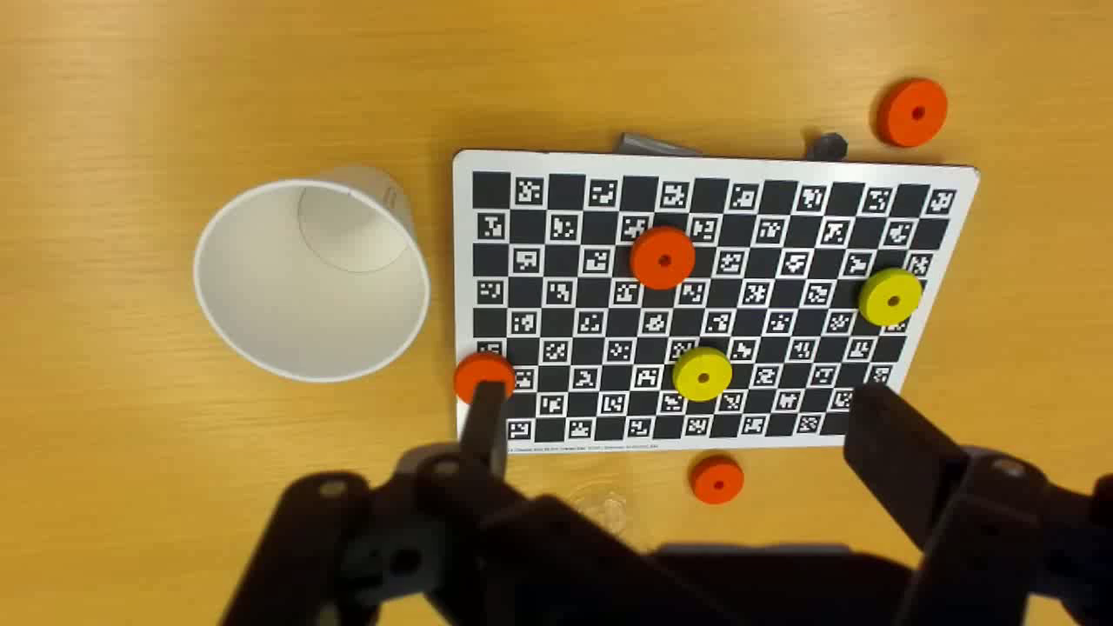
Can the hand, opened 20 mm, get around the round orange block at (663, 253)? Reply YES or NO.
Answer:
NO
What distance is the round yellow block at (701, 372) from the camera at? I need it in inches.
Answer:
15.7 in
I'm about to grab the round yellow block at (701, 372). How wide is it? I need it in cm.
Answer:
3.6 cm
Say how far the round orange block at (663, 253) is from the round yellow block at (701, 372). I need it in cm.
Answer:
8.8 cm
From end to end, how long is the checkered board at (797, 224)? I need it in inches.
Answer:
11.7 in
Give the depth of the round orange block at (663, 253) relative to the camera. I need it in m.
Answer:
0.355 m
